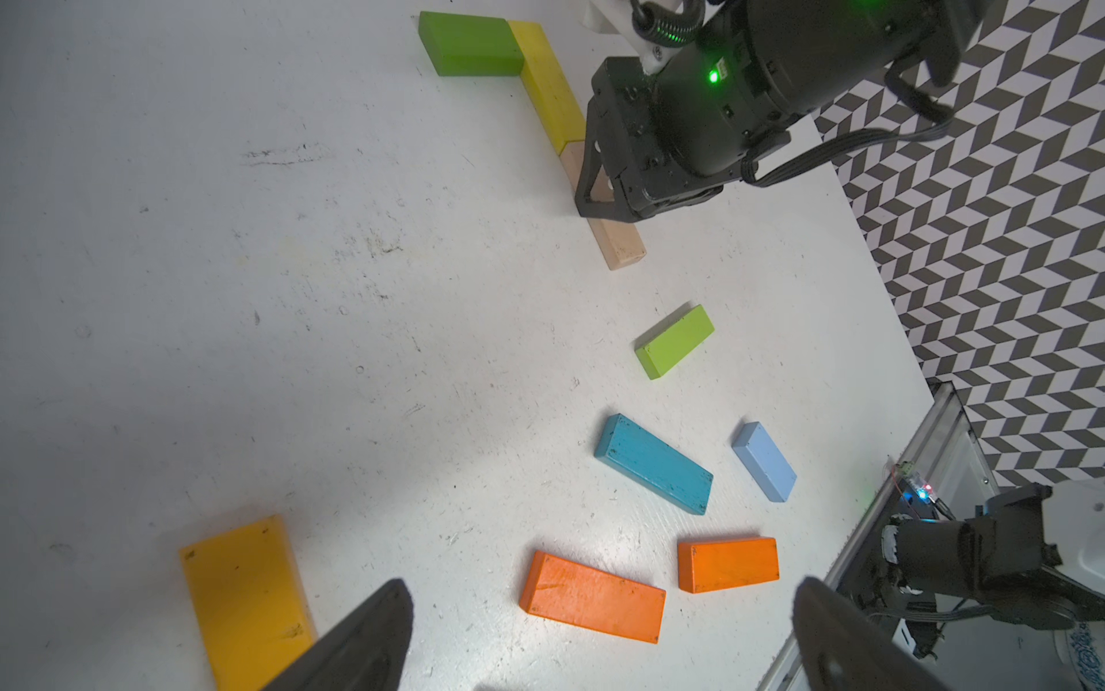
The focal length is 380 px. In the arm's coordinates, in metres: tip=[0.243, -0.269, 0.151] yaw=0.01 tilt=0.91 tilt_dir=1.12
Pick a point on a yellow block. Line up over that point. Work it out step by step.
Yellow block: pixel (239, 567)
Spot straight below the gripper: (460, 541)
Gap right in the image ≈ -0.088 m
Gap up in the image ≈ -0.004 m
Image right, in the arm's axes = (cos(yaw), sin(yaw)) = (cos(0.01), sin(0.01)) = (1.000, 0.010)
Image up, in the arm's axes = (-sin(yaw), cos(yaw)) = (-0.010, 1.000)
Move = gap right × image right + gap up × image up = -0.088 × (1.000, 0.010) + (-0.004) × (-0.010, 1.000) = (-0.088, -0.005) m
New position = tip + move = (0.243, -0.269) + (-0.088, -0.005) = (0.155, -0.274) m
Distance to move = √((-0.088)² + (-0.005)²) = 0.088 m
Lined up before moving (within 0.02 m)? 0.088 ≥ 0.02, so no
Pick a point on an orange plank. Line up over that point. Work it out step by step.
Orange plank: pixel (573, 593)
Spot straight below the gripper: (460, 541)
Gap right in the image ≈ 0.063 m
Gap up in the image ≈ -0.027 m
Image right, in the arm's axes = (cos(yaw), sin(yaw)) = (cos(0.01), sin(0.01)) = (1.000, 0.010)
Image up, in the arm's axes = (-sin(yaw), cos(yaw)) = (-0.010, 1.000)
Move = gap right × image right + gap up × image up = 0.063 × (1.000, 0.010) + (-0.027) × (-0.010, 1.000) = (0.063, -0.026) m
New position = tip + move = (0.243, -0.269) + (0.063, -0.026) = (0.306, -0.295) m
Distance to move = √(0.063² + (-0.026)²) = 0.068 m
Lined up before moving (within 0.02 m)? 0.068 ≥ 0.02, so no
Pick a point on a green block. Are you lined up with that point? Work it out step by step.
Green block: pixel (469, 44)
Spot straight below the gripper: (460, 541)
Gap right in the image ≈ -0.028 m, after correcting for the viewing angle (in raw pixels, the point is right of the landing spot)
Gap up in the image ≈ 0.288 m
Image right, in the arm's axes = (cos(yaw), sin(yaw)) = (cos(0.01), sin(0.01)) = (1.000, 0.010)
Image up, in the arm's axes = (-sin(yaw), cos(yaw)) = (-0.010, 1.000)
Move = gap right × image right + gap up × image up = -0.028 × (1.000, 0.010) + 0.288 × (-0.010, 1.000) = (-0.031, 0.288) m
New position = tip + move = (0.243, -0.269) + (-0.031, 0.288) = (0.212, 0.019) m
Distance to move = √((-0.031)² + 0.288²) = 0.290 m
Lined up (within 0.02 m)? 0.290 ≥ 0.02, so no
